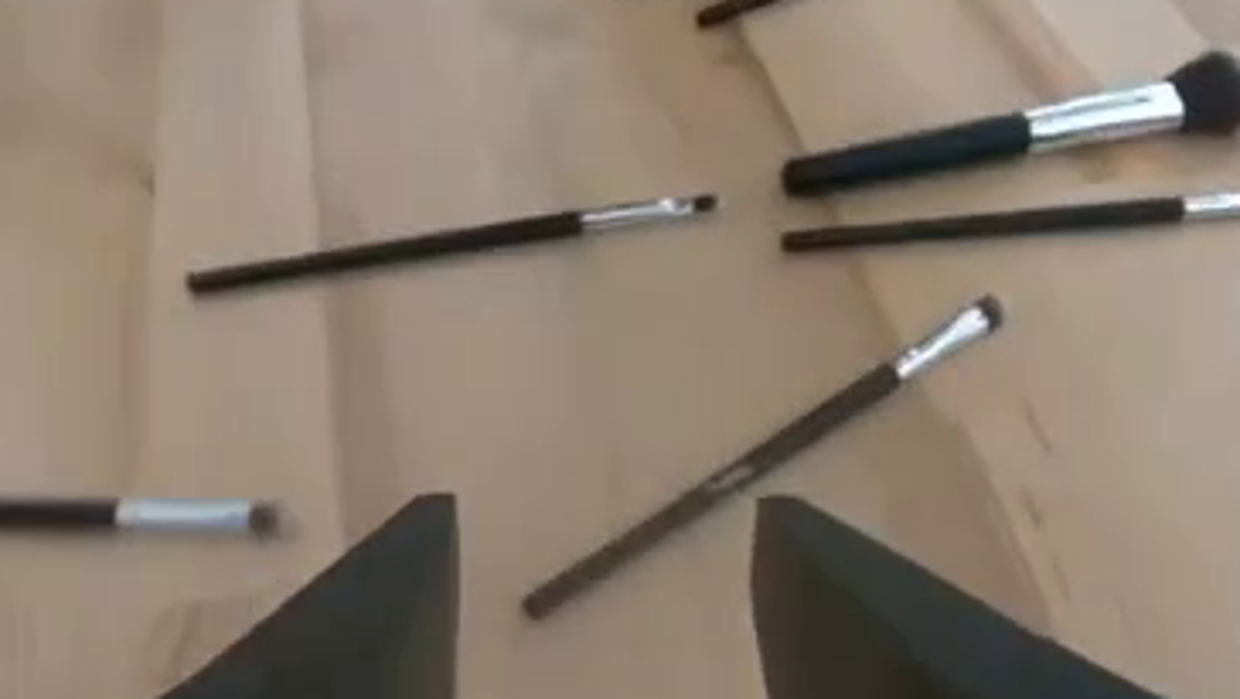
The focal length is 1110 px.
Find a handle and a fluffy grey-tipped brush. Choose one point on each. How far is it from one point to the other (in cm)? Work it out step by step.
Handle: at (986, 141), depth ≈ 30.4 cm
Fluffy grey-tipped brush: at (1207, 103), depth ≈ 30.7 cm
Offset across the image ≈ 6.5 cm
Depth offset = 30.7 - 30.4 = 0.3 cm
Total distance = √(offset across the image² + depth offset²) = √(6.5² + 0.3²) = 6.5 cm
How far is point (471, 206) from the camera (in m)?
0.31
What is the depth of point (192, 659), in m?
0.23
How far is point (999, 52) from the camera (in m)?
0.34
